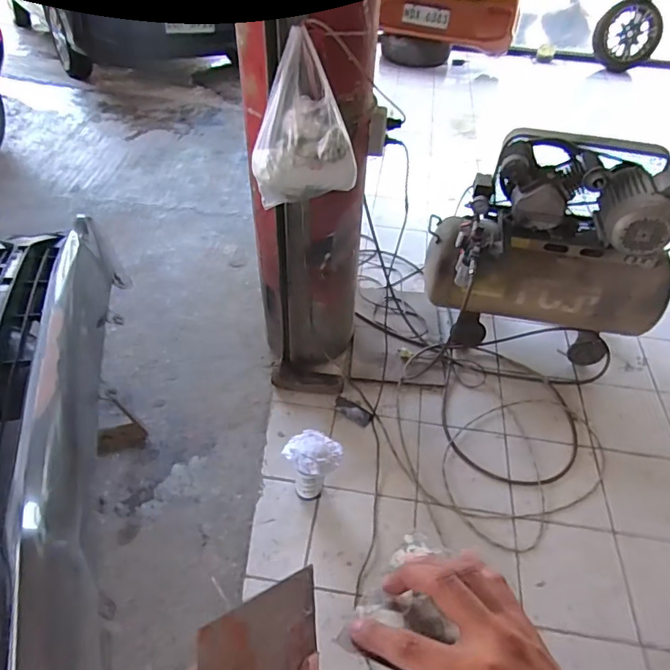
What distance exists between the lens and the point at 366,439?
5.818 ft

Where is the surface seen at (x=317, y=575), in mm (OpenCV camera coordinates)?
(-51, 714, 1481)

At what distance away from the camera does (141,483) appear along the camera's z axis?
1660mm

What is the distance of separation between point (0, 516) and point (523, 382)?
6.005ft

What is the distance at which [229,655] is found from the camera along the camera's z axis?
0.986 ft

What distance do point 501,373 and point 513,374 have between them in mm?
49

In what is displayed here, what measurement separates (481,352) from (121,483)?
4.884 feet

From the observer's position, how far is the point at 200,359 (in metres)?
2.092

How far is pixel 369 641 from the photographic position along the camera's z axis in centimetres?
31.6

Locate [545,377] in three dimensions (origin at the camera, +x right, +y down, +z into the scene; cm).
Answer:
(86.1, 17.2, 204.2)

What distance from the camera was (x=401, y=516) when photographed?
1593 millimetres

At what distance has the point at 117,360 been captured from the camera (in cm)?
201.7

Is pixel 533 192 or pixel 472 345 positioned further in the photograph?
pixel 472 345

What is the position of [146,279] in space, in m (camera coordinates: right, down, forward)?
(-0.929, -0.276, 2.460)

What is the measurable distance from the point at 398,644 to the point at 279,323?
5.286ft

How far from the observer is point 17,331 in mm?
913

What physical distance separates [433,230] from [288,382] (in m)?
0.854

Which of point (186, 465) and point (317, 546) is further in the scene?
point (186, 465)

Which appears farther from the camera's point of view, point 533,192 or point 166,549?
point 533,192

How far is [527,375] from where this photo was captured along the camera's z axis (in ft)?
6.725

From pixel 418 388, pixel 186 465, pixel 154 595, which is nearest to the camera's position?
pixel 154 595

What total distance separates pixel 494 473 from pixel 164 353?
1375 millimetres

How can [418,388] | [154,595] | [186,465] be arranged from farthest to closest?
[418,388], [186,465], [154,595]
